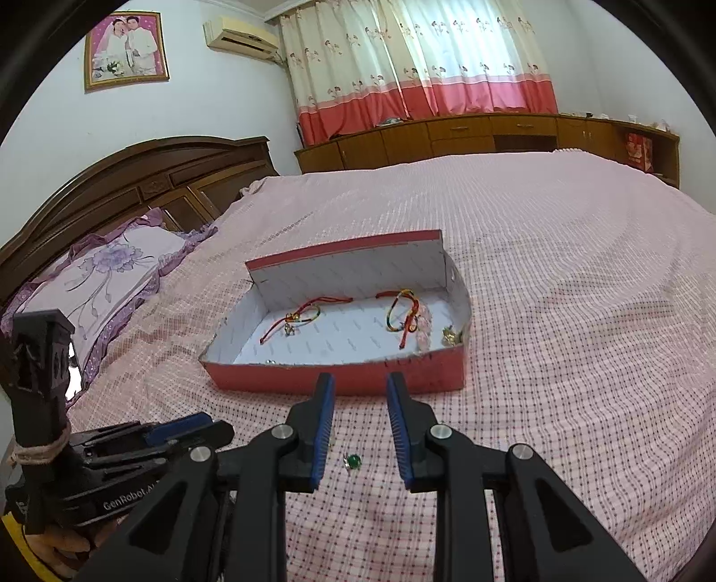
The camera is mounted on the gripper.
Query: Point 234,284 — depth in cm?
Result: 50.0 centimetres
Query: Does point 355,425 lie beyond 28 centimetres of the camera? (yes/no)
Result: no
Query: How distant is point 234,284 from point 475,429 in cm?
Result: 48.3 centimetres
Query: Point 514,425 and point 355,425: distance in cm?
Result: 12.6 centimetres
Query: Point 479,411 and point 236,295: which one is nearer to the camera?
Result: point 479,411
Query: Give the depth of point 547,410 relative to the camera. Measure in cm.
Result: 16.6 centimetres
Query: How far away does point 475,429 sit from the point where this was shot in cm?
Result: 17.9 centimetres
